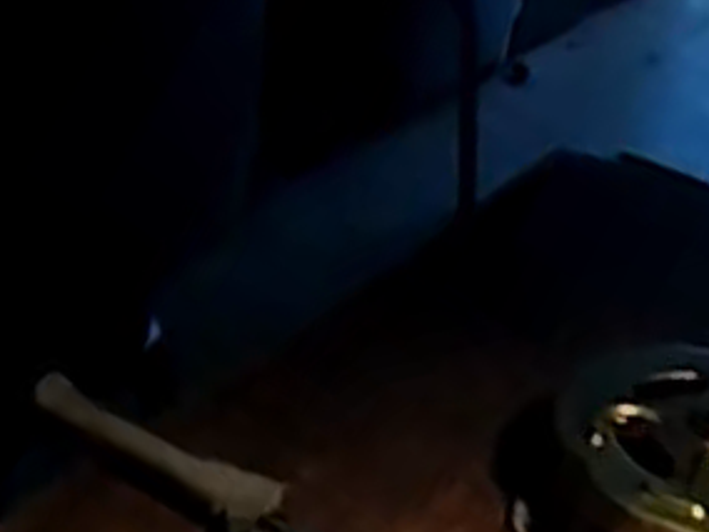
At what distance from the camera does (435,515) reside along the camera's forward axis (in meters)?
0.505

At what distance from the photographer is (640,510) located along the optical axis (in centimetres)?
47.4

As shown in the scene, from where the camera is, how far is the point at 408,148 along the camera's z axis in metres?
2.490

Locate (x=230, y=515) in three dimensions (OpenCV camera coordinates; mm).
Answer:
(-40, 82, 475)

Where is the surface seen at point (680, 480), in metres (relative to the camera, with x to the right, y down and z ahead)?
(0.107, 0.071, 0.486)

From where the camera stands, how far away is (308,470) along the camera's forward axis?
1.698 ft

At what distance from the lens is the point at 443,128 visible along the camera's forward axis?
2.515m

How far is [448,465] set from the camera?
0.532 meters

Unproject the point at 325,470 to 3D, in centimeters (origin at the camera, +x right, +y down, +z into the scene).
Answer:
(-1.0, 7.3, 52.0)

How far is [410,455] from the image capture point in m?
0.535

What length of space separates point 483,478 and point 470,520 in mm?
25

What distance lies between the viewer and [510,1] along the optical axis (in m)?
2.940

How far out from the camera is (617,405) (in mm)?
509
